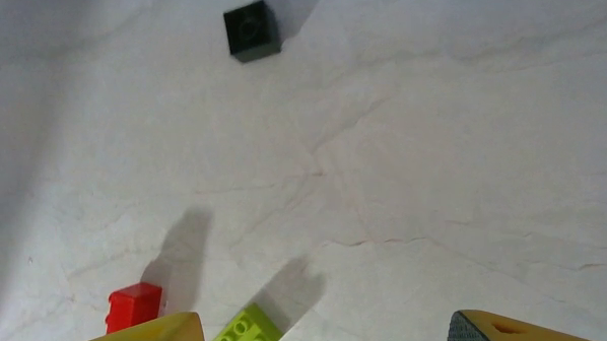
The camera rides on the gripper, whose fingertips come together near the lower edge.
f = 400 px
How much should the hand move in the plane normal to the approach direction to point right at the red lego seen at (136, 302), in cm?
Move the gripper 13.3 cm to the left and 12.8 cm down.
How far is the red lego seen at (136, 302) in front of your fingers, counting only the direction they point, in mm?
147 mm from the fingertips.
